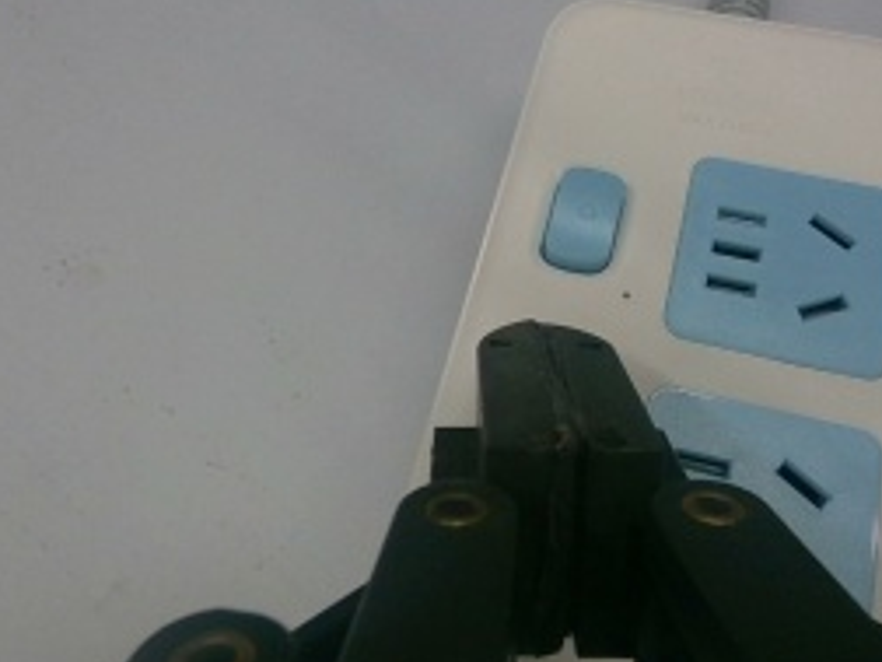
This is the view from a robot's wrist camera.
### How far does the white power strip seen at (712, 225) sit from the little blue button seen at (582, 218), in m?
0.021 m

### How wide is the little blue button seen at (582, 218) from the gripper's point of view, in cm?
1.1 cm

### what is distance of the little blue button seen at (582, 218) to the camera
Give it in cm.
12.4 cm

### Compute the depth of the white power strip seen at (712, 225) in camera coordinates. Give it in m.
0.123 m

